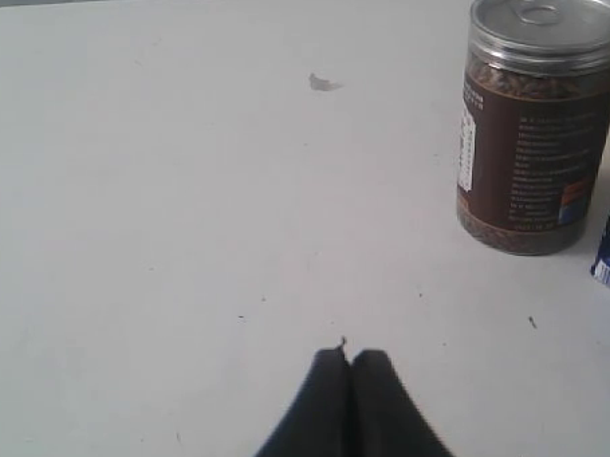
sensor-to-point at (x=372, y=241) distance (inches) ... 14.5
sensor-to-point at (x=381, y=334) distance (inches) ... 12.5
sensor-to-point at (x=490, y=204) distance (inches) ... 13.3
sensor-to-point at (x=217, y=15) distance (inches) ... 25.5
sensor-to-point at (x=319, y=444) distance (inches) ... 3.3
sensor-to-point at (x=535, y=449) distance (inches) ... 10.3
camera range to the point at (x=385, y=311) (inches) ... 12.9
